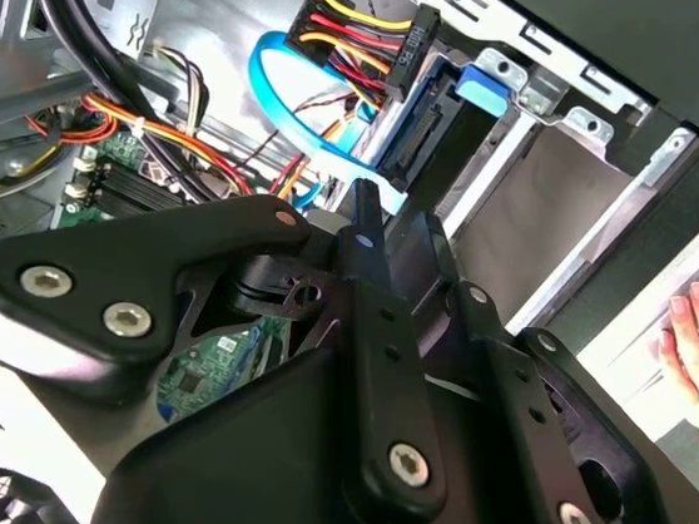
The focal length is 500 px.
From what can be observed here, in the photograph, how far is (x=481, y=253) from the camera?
300mm

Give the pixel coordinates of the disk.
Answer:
(437,138)

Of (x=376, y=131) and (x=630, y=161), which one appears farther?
(x=376, y=131)

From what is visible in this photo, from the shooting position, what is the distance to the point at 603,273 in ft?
0.547

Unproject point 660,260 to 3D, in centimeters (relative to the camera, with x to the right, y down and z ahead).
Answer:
(10.4, -0.1, 16.3)

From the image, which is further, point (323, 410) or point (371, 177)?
point (371, 177)

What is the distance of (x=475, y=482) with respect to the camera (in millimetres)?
75

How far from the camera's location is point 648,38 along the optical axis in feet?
0.432

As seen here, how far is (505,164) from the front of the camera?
31.8cm

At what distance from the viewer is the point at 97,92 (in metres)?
0.230

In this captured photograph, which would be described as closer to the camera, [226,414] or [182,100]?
[226,414]

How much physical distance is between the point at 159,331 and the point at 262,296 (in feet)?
0.135

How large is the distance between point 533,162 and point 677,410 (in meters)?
0.275

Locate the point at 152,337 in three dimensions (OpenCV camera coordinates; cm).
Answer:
(-2.7, 1.0, 6.8)

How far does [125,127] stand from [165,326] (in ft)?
0.928

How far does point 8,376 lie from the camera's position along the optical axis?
65 mm

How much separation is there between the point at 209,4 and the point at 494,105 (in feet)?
0.701

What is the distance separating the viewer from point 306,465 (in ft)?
0.215
